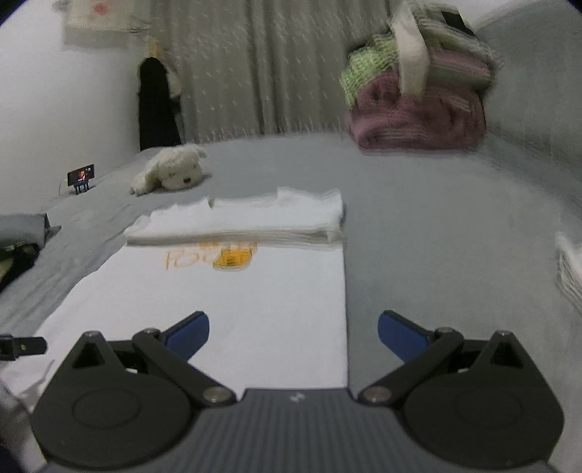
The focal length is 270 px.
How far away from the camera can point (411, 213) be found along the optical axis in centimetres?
41.8

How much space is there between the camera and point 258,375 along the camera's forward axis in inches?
7.30

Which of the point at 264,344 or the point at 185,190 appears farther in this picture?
the point at 185,190

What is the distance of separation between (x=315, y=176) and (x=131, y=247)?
17.65 inches

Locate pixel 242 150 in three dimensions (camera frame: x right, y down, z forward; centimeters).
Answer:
(-24.4, -44.9, 114.5)

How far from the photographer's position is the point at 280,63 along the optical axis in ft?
6.868

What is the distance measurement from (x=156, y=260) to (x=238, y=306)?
0.173 meters

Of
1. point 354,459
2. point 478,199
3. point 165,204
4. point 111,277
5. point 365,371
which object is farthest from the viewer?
point 165,204

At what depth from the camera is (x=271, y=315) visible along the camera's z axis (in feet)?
0.789

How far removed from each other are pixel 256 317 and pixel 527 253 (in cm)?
36.8

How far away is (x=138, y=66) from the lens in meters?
2.025

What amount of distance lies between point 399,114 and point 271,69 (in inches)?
73.41

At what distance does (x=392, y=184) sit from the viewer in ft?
1.812

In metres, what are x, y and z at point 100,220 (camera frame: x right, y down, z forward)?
(-0.493, -0.074, 0.547)

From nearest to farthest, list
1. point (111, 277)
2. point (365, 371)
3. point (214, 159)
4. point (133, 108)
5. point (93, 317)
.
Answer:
point (365, 371), point (93, 317), point (111, 277), point (214, 159), point (133, 108)

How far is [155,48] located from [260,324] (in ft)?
10.646

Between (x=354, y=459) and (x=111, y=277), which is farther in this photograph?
(x=111, y=277)

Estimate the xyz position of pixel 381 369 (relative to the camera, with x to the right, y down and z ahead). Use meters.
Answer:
(0.063, 0.090, 0.183)

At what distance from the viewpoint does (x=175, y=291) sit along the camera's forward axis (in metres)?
0.281

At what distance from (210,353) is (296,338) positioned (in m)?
0.073

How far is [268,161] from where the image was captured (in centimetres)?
86.3

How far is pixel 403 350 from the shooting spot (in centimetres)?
10.3

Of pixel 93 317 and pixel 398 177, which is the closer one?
pixel 93 317
